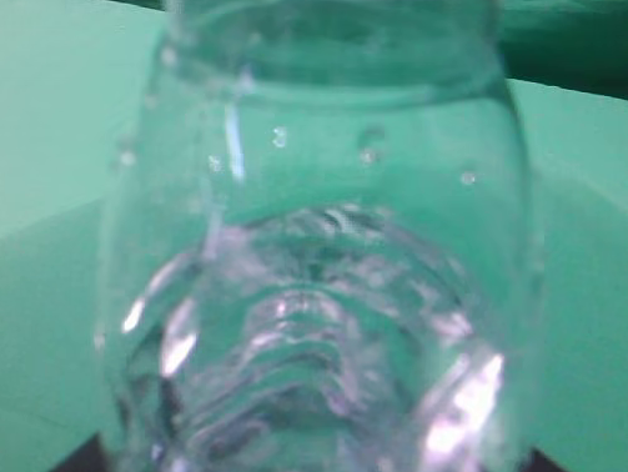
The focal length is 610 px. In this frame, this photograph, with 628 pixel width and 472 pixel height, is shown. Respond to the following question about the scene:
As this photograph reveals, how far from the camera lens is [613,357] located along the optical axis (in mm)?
223

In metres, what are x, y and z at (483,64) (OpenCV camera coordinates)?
(0.117, -0.119, 0.423)

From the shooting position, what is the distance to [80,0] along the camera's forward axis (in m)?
0.50

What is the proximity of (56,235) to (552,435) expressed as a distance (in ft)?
0.68

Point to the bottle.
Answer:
[318, 307]

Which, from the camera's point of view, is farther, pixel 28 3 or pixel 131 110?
pixel 28 3

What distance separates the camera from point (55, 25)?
0.46m

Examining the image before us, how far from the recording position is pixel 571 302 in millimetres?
244

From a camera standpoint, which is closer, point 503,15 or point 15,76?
point 15,76

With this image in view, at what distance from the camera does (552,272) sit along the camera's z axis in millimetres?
258

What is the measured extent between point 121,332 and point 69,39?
29.8 centimetres

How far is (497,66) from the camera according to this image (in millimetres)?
426

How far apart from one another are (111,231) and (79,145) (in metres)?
0.08

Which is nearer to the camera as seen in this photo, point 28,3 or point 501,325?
point 501,325

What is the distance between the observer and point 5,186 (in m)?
0.29

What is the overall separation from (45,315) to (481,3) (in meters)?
0.35

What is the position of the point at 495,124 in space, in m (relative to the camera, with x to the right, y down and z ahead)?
(0.106, -0.065, 0.357)

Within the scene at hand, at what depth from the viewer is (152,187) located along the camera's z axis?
0.29 metres
